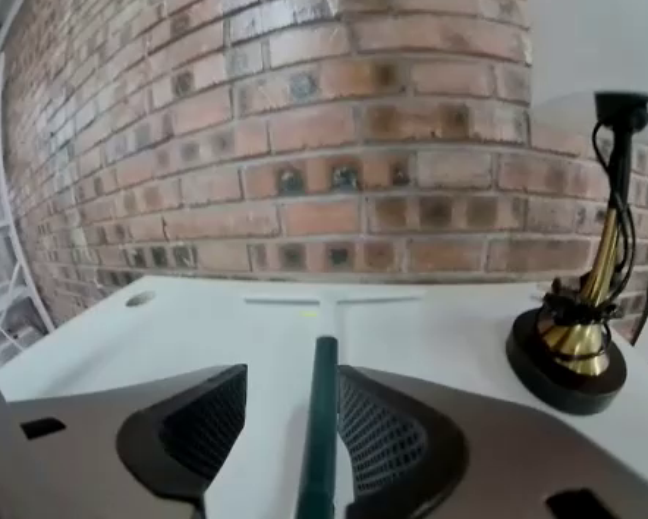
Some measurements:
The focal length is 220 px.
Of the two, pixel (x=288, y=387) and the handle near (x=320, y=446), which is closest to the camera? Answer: The handle near (x=320, y=446).
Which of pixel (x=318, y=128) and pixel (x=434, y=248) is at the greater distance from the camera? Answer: Pixel (x=434, y=248).
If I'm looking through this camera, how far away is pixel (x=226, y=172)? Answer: Roughly 12.4 in.
